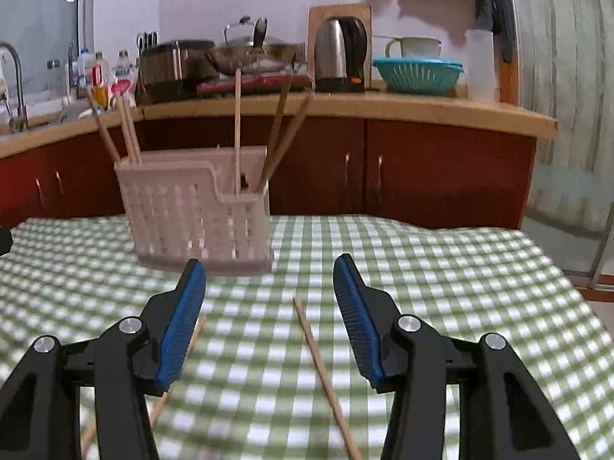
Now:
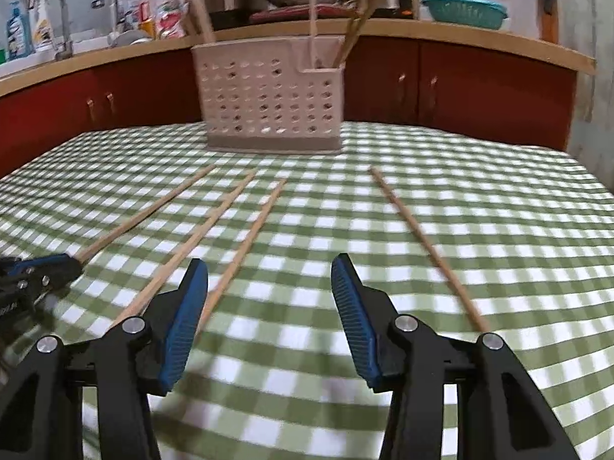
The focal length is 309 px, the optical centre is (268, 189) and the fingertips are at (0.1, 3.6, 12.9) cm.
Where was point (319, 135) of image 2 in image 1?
[242, 260]
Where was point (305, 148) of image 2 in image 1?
[231, 269]
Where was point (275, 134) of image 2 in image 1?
[199, 258]
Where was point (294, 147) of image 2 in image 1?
[220, 269]
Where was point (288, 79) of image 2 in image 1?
[208, 206]
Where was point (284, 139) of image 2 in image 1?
[209, 263]
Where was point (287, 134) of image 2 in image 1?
[211, 258]
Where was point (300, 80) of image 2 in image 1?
[220, 207]
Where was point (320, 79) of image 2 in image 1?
[239, 207]
